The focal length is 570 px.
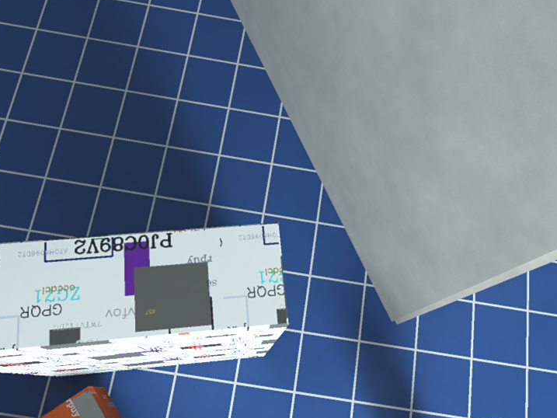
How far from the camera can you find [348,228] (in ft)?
1.916

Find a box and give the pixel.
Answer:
[129, 300]

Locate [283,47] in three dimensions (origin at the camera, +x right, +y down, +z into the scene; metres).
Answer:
(0.005, -0.158, 0.554)

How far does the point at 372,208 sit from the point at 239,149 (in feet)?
0.608

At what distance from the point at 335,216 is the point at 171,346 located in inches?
11.72

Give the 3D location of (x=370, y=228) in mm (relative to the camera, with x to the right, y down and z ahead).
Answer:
(85, 18, 519)

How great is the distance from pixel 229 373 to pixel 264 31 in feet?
1.143

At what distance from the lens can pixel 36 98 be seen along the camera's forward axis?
0.617 m

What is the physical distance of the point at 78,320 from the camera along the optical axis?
27.6 centimetres

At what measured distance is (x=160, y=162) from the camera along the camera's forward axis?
23.79 inches

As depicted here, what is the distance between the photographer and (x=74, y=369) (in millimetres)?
454

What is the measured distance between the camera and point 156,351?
362 millimetres

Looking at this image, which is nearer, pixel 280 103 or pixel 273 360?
pixel 273 360

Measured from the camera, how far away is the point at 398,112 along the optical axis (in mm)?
375

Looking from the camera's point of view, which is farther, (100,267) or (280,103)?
(280,103)

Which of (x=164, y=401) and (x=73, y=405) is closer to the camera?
(x=73, y=405)

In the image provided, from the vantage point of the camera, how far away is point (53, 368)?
419 millimetres

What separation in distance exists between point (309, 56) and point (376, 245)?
0.596 ft
